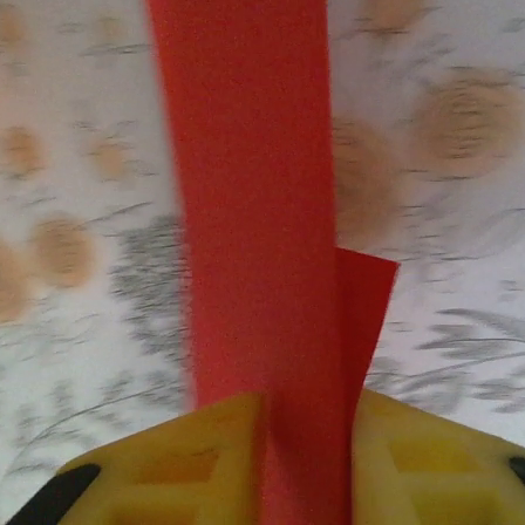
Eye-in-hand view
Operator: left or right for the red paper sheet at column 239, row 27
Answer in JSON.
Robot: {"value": "left"}
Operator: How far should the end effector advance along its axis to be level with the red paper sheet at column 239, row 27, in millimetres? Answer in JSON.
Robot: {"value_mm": 74}
